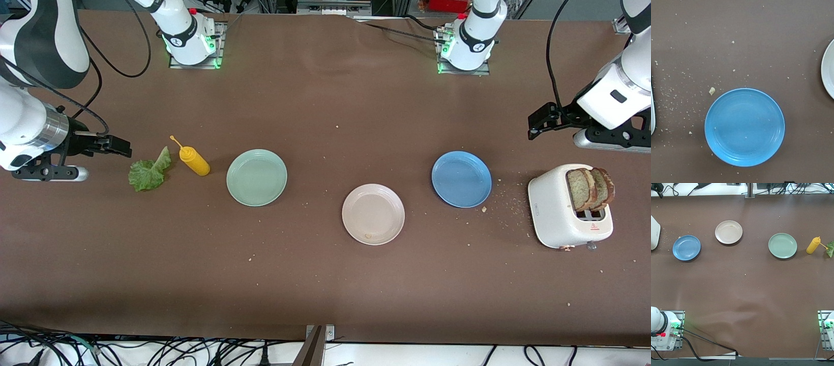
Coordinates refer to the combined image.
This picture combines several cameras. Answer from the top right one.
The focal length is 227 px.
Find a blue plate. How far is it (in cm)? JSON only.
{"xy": [745, 126], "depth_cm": 57.5}
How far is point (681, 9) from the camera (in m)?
0.55
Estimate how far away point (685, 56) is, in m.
0.56
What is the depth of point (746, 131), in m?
0.58
